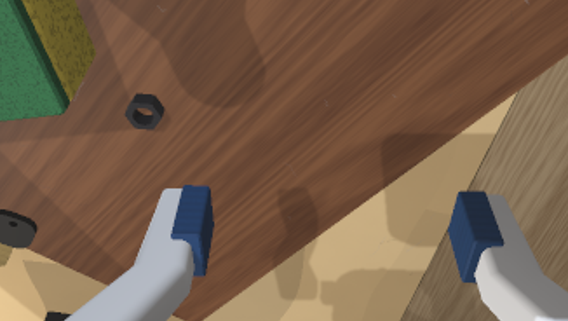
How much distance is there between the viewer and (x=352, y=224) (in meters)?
0.271

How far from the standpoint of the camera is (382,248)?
0.929ft

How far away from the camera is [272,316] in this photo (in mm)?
325

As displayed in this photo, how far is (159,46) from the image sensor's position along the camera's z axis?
0.206m

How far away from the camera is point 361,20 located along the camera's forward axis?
0.198 meters

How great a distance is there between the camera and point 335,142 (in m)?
0.236

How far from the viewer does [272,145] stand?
237 mm

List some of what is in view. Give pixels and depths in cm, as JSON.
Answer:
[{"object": "nut", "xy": [140, 117], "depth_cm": 22.5}, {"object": "key", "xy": [9, 234], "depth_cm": 27.4}]

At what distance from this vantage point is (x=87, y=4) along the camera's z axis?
195mm
